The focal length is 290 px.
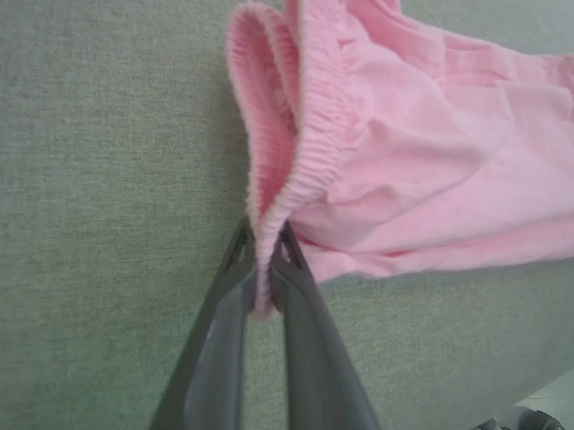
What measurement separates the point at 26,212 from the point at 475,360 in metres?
0.226

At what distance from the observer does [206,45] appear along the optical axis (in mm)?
130

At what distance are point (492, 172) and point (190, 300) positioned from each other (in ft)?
0.628

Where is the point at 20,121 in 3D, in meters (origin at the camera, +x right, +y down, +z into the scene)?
(-0.097, -0.034, 0.093)

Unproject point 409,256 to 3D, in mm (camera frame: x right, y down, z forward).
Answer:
(61, 20, 154)

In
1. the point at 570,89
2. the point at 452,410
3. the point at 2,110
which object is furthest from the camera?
the point at 570,89

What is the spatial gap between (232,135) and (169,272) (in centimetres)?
6.4

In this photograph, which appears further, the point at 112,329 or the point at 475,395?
the point at 475,395

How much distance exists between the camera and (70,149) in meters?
0.099

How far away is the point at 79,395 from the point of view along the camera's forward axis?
3.59 inches

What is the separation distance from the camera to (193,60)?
126 millimetres

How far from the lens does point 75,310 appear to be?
93 millimetres

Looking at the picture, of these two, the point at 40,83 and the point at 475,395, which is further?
the point at 475,395

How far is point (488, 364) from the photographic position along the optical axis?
0.177 metres

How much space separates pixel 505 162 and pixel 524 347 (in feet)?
0.382

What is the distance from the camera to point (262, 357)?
0.119 m

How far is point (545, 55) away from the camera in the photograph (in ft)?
0.931

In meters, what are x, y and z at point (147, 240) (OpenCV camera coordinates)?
(-0.053, 0.010, 0.106)

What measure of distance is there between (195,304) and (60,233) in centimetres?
5.5

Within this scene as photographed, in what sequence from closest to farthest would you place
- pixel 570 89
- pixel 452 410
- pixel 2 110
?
pixel 2 110
pixel 452 410
pixel 570 89

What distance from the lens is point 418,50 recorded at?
171 mm

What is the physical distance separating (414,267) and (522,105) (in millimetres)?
162

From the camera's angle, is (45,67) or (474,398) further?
(474,398)
